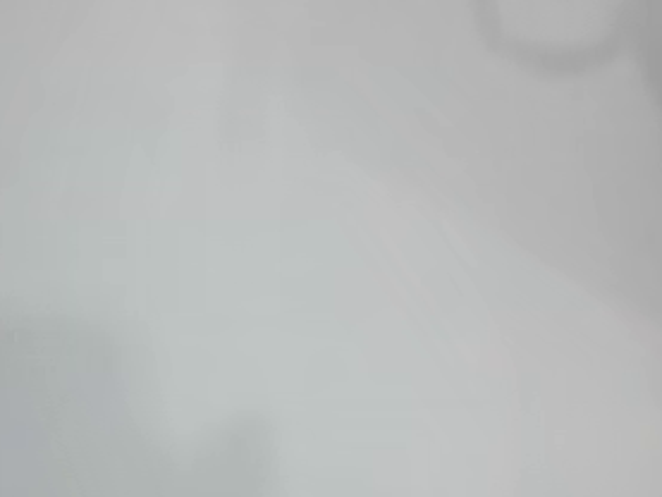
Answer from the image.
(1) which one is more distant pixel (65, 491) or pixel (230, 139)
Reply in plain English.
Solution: Pixel (230, 139).
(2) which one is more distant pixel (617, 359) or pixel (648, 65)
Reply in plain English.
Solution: Pixel (648, 65).
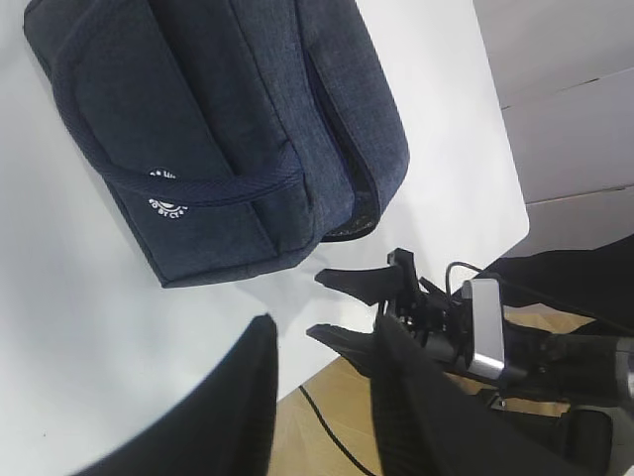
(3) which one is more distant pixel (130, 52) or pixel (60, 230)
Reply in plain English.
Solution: Pixel (60, 230).
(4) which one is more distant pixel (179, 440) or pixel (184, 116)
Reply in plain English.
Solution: Pixel (184, 116).
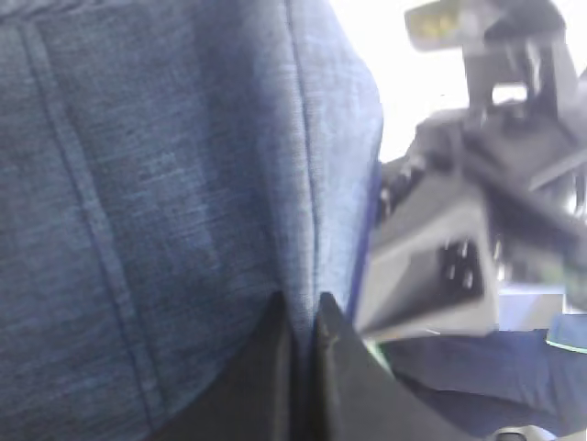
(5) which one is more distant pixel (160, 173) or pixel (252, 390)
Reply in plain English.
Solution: Pixel (160, 173).
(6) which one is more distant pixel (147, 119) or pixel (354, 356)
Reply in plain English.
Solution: Pixel (147, 119).
